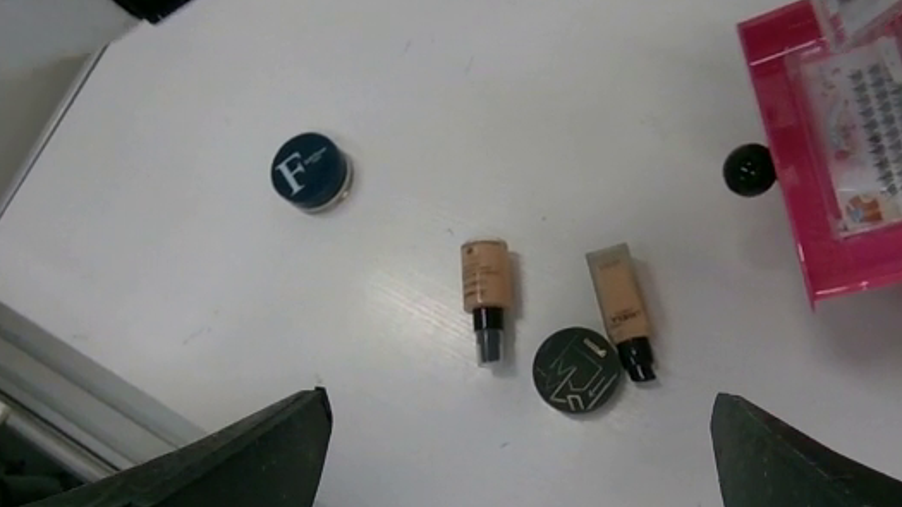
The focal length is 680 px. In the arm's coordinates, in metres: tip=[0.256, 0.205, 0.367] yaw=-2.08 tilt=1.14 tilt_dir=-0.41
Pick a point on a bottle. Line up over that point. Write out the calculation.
Bottle: pixel (487, 263)
Where the gripper would land: (640, 475)
Offset right in the picture ≈ -0.106 m
Offset up in the picture ≈ 0.153 m
Picture right, in the arm's axes = (cos(yaw), sin(yaw)) = (cos(-2.08), sin(-2.08)) = (-0.487, -0.873)
Picture up, in the arm's axes = (-sin(yaw), cos(yaw)) = (0.873, -0.487)
Move = offset right * picture right + offset up * picture up = -0.106 * (-0.487, -0.873) + 0.153 * (0.873, -0.487) = (0.185, 0.018) m
Target = tip + move = (0.256, 0.205) + (0.185, 0.018) = (0.441, 0.223) m
Length of the move = sqrt(0.185^2 + 0.018^2) = 0.186 m
Lined up to begin with (within 0.02 m)? 0.186 >= 0.02, so no
